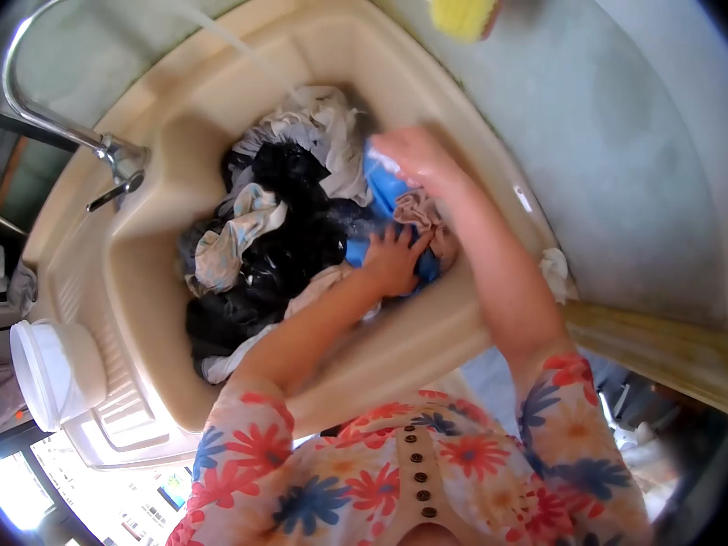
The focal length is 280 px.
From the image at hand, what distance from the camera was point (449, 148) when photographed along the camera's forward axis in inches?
12.19

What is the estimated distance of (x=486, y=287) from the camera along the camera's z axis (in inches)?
10.67

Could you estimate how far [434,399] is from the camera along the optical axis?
1.484ft

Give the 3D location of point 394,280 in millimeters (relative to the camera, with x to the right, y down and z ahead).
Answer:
(43, 11, 395)

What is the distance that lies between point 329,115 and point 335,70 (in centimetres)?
11.6

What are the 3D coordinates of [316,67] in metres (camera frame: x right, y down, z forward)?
(-0.081, -0.357, 0.386)

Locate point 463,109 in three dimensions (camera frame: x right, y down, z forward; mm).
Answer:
(126, -204, 291)

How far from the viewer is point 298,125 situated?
0.395 meters

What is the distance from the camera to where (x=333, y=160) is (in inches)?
16.35

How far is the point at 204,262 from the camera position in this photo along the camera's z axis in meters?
0.408

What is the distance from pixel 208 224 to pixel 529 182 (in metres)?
0.520

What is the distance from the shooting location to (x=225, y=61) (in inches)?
12.78

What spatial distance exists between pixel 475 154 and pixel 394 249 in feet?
0.638

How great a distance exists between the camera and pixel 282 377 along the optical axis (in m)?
0.285

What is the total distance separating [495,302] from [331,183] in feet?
0.994

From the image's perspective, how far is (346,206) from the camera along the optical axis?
463 mm
